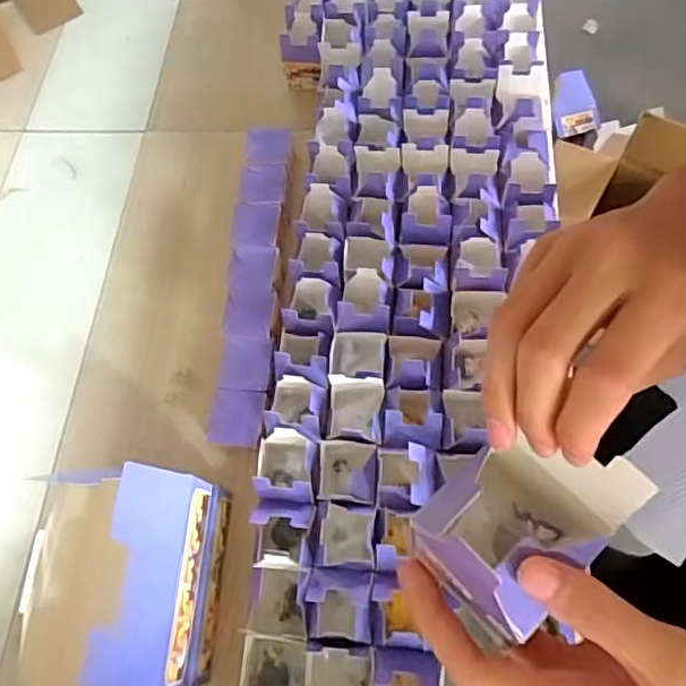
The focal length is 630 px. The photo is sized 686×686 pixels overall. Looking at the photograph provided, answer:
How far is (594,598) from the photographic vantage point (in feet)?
0.786

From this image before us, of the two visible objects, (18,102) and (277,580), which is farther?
(18,102)

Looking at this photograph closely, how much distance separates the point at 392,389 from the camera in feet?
2.254

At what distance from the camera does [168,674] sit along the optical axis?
592 millimetres

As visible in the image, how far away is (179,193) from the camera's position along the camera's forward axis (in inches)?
35.27

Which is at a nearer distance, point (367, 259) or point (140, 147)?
point (367, 259)

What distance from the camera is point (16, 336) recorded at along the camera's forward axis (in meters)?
0.769

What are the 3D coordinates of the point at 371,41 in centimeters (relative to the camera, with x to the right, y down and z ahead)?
(4.1, -42.6, 84.2)

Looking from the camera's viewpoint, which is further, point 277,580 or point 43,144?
point 43,144

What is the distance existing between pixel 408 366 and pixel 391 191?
21.6 cm

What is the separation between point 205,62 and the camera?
95.5cm

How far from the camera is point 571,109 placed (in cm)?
141.8

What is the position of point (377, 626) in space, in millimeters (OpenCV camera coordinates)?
(32, 260, 626)

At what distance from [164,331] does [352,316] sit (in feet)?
0.887

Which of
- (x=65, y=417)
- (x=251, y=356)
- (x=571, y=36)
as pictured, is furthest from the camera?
(x=571, y=36)

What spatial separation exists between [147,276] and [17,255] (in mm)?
182

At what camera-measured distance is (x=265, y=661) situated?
2.153 ft

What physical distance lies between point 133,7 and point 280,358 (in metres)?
0.754

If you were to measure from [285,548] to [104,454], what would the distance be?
0.769ft

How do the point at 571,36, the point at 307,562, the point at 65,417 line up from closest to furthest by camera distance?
1. the point at 307,562
2. the point at 65,417
3. the point at 571,36

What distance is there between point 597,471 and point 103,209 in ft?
2.759

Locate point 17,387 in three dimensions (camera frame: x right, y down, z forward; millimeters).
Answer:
(-387, 50, 760)

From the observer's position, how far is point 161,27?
3.298 feet
